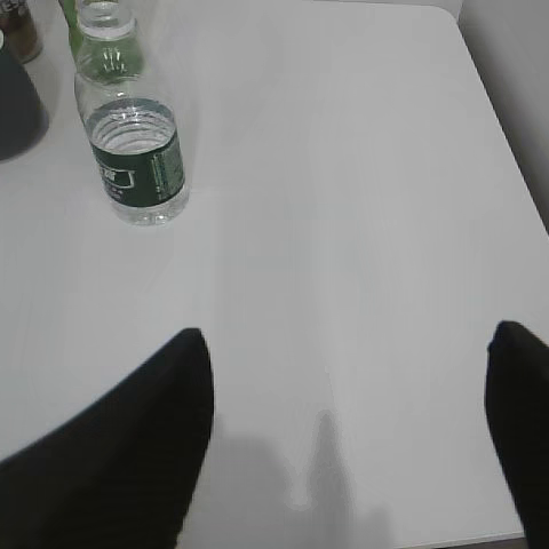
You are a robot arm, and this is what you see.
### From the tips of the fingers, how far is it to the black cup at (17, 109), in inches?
17.6 inches from the fingertips.

